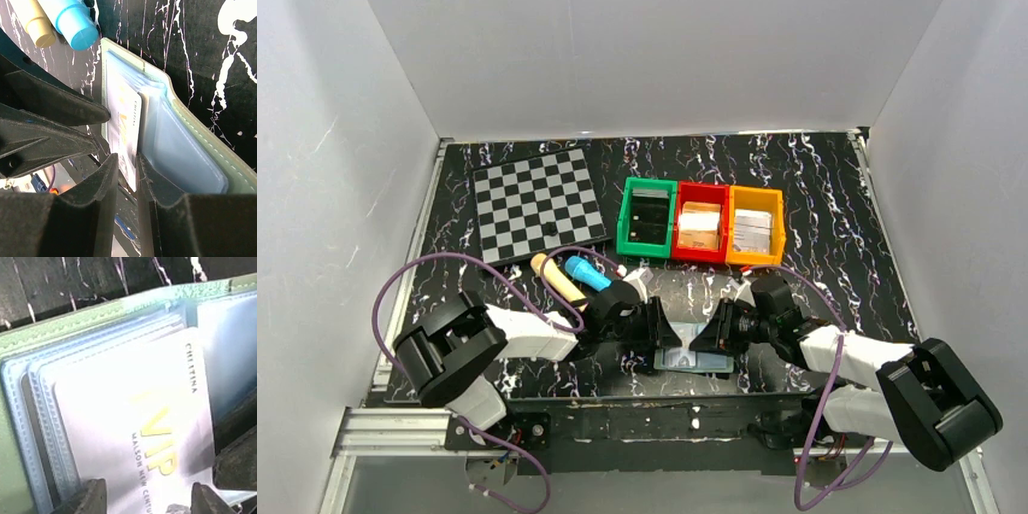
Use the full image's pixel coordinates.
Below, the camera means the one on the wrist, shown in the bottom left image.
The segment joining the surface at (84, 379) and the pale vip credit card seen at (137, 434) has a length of twenty-nine millimetres.
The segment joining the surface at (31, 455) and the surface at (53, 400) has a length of eighteen millimetres.
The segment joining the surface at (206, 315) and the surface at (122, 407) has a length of forty-nine millimetres.
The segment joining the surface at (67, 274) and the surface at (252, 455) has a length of eighty-four millimetres.
